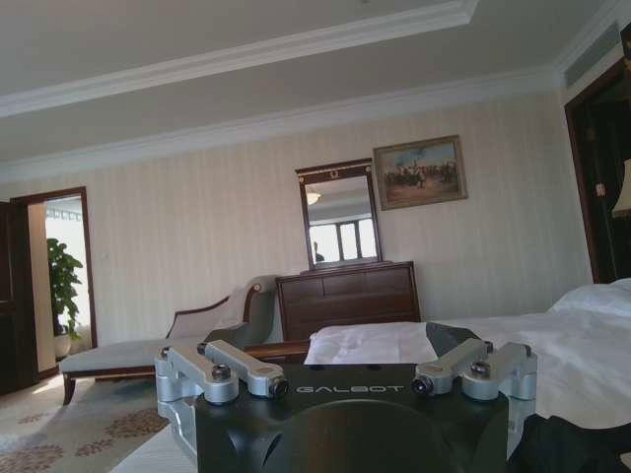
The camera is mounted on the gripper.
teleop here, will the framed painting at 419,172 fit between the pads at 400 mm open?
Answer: No.
